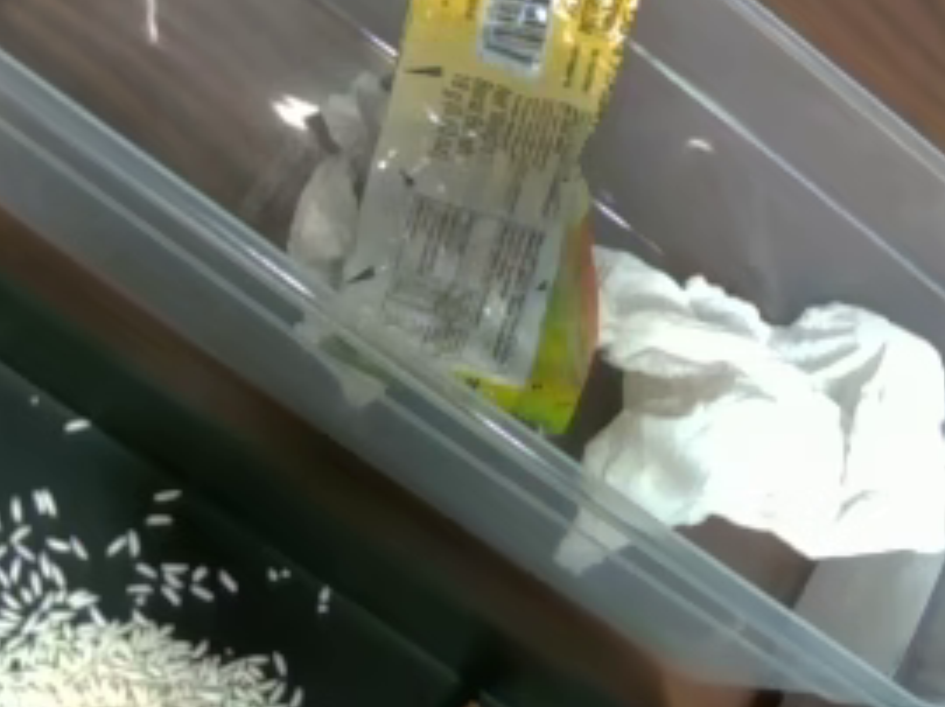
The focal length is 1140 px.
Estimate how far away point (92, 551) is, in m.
0.296
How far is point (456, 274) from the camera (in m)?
0.274
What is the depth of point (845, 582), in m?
0.331
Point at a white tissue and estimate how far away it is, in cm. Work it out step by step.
Location: (775, 432)
Endpoints: (754, 527), (803, 315)
Span in pixels = √((803 - 754)² + (527 - 315)²) = 218 px
Actual span ≈ 6.2 cm
Distance from the camera = focal length × actual span / span in pixels = 1140 × 6.2 / 218 = 32.4 cm
